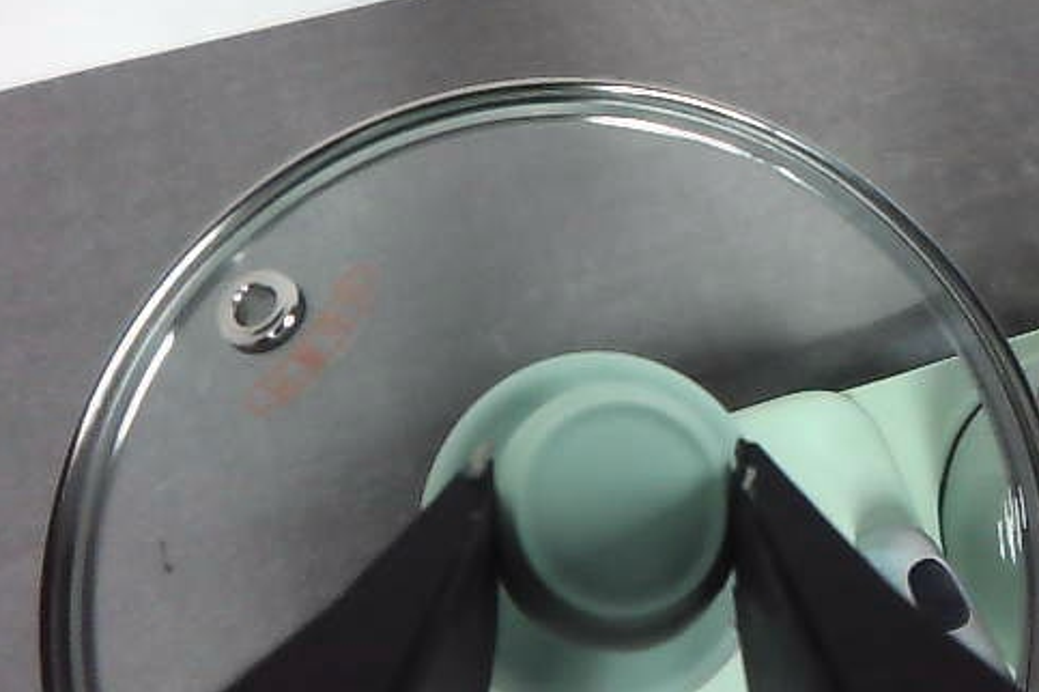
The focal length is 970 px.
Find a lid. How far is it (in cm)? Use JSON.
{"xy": [820, 276], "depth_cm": 47.4}
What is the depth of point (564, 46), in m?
0.57
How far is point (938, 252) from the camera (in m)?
0.17
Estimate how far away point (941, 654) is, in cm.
7.7
